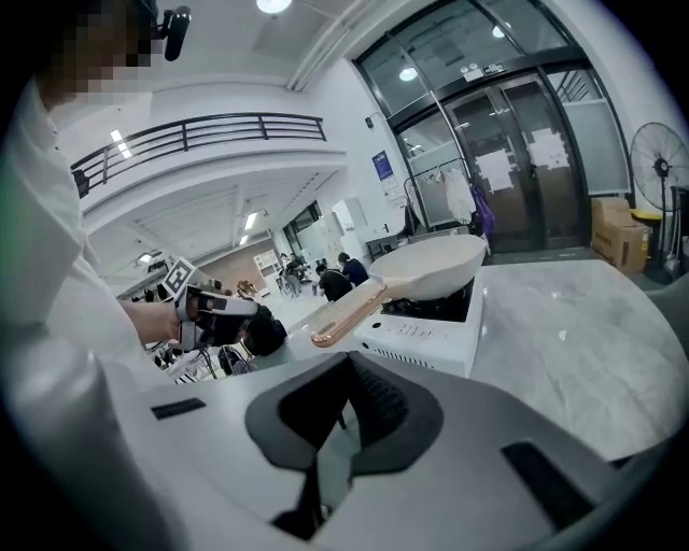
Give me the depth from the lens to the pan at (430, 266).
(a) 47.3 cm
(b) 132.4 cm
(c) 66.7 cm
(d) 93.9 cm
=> a
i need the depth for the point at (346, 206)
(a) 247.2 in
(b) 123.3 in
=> b
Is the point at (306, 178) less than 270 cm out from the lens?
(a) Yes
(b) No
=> b
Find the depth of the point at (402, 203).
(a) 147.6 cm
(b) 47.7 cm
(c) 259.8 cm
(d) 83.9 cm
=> c
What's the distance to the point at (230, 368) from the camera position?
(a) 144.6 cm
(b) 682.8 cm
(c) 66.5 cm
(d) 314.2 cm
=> a
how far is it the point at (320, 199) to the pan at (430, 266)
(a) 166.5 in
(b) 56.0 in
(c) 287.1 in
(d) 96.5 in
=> a
